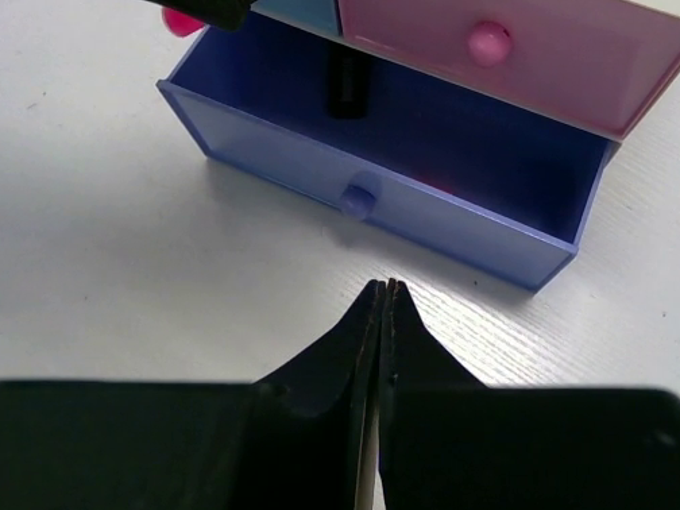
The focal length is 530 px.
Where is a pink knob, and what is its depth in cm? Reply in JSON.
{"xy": [491, 43], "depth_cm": 22.3}
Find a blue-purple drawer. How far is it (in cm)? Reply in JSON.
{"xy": [482, 180], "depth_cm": 33.5}
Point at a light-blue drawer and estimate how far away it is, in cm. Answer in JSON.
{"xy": [305, 3], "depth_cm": 25.9}
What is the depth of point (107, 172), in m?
0.332
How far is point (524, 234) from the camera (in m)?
0.244
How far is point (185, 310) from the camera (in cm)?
30.2
